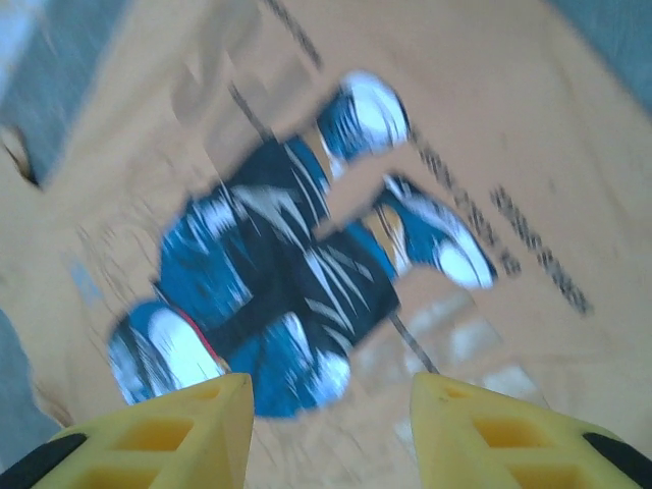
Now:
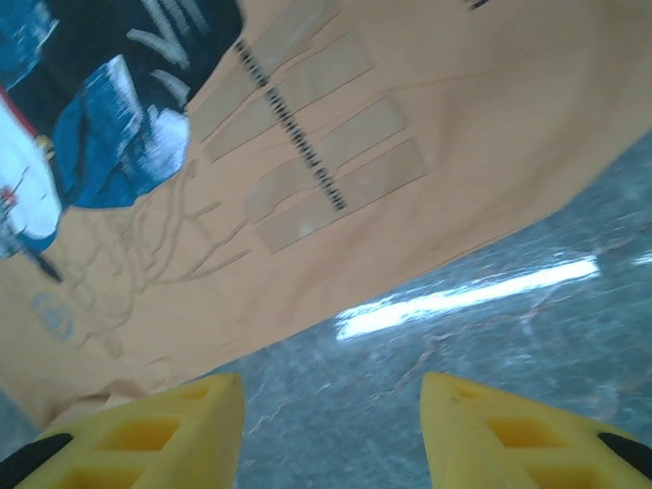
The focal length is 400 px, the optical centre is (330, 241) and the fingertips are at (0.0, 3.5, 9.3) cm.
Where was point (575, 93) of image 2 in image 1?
out of view
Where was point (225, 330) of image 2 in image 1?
out of view
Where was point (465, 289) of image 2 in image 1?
out of view
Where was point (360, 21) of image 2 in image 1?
[491, 313]
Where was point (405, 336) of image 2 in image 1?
out of view
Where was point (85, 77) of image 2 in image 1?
[266, 325]
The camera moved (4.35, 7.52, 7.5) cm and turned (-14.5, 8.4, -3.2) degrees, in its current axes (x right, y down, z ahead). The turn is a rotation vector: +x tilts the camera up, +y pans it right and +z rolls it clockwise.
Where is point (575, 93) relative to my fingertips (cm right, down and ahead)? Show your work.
Match in image 1: out of view, so can't triangulate
Estimated depth ≈ 14.3 cm
Right of the camera = (x - centre x) * depth / focal length = (575 - 330) * 14.3 / 400 = 8.8 cm
Down from the camera = (y - centre y) * depth / focal length = (93 - 241) * 14.3 / 400 = -5.3 cm
Offset = (right, down, depth) - fingertips = (8.8, -5.3, 14.3) - (0.0, 3.5, 9.3) = (8.8, -8.8, 5.0) cm
Between the fingers? no
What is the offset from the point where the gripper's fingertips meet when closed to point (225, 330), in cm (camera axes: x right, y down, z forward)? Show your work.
Match in image 1: out of view, so can't triangulate
Estimated depth ≈ 26.0 cm
Right of the camera = (x - centre x) * depth / focal length = (225 - 330) * 26.0 / 400 = -6.8 cm
Down from the camera = (y - centre y) * depth / focal length = (330 - 241) * 26.0 / 400 = 5.8 cm
Offset = (right, down, depth) - fingertips = (-6.8, 5.8, 26.0) - (0.0, 3.5, 9.3) = (-6.8, 2.3, 16.7) cm
Between the fingers? no
